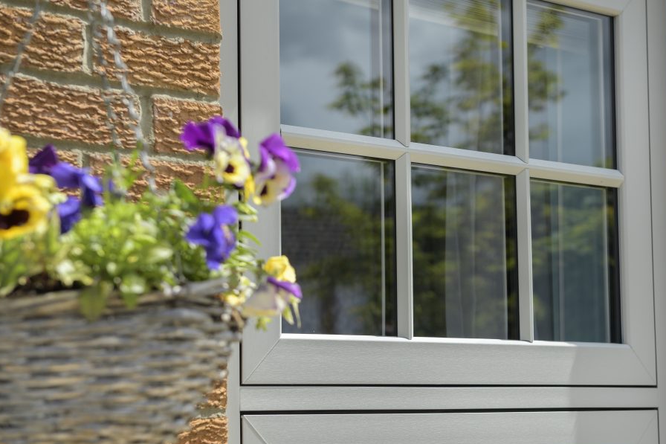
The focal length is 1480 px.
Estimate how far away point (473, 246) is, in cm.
221.0
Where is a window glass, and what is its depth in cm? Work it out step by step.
Position in the image: (342, 244)
Endpoints: (336, 156), (348, 332)
Size in the image = sqrt((348 - 336)**2 + (332 - 156)**2) = 176 px
Actual size ~ 24.8 cm
Depth = focal length * actual size / size in the image = 1480 * 24.8 / 176 = 208.5 cm
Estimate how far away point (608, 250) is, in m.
2.356
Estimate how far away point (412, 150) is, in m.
2.129
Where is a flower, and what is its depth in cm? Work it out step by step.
Position in the image: (275, 171)
Endpoints: (270, 204), (280, 134)
Size in the image = sqrt((280 - 270)**2 + (204 - 134)**2) = 71 px
Actual size ~ 6.7 cm
Depth = focal length * actual size / size in the image = 1480 * 6.7 / 71 = 139.7 cm
